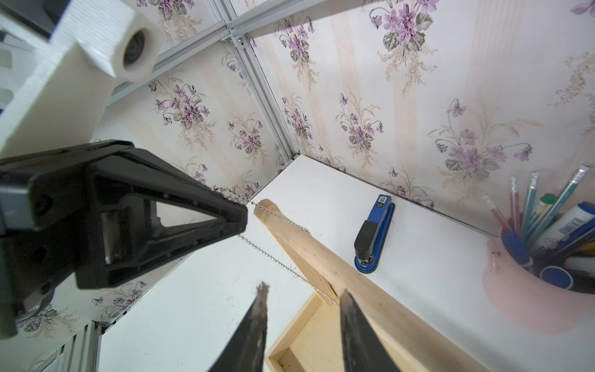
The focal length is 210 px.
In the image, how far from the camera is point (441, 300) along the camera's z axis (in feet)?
1.043

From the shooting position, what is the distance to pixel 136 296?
24.20 inches

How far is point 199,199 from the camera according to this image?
12.2cm

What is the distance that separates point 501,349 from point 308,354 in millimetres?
256

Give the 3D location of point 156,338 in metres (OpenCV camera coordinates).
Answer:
(-0.312, 0.314, 0.454)

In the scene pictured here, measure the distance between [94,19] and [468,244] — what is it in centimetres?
48.3

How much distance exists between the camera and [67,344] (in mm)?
538

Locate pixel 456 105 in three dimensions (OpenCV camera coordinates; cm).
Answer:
(22.5, -10.5, 29.8)

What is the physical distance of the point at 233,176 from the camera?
69.3cm

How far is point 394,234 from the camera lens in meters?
0.414

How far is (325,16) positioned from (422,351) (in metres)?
0.435

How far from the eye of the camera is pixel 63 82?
9.1 cm

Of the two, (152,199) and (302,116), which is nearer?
(152,199)

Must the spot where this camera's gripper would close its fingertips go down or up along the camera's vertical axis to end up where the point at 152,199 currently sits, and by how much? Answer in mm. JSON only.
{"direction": "up", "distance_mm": 43}

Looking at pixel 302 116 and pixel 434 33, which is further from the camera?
pixel 302 116

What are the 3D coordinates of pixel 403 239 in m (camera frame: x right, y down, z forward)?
(0.199, 0.098, 0.400)

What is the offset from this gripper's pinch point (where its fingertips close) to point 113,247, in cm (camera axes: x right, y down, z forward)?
(-9.9, -2.0, 1.5)

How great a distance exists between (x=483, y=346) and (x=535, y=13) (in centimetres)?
35.7

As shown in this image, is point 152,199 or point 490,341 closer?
point 152,199

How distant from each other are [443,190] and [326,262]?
1.138 ft

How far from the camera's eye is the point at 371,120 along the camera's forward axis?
42.5 cm

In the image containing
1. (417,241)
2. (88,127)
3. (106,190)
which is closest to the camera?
(106,190)

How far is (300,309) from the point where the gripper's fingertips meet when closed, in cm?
33.3

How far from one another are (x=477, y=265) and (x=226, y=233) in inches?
15.41

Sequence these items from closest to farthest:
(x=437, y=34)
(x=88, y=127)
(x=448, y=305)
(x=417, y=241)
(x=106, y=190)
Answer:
(x=106, y=190) → (x=88, y=127) → (x=437, y=34) → (x=448, y=305) → (x=417, y=241)

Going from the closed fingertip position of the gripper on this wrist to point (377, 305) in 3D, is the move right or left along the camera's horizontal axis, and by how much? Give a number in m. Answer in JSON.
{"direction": "right", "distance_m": 0.047}

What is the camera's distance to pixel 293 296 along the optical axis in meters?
0.405
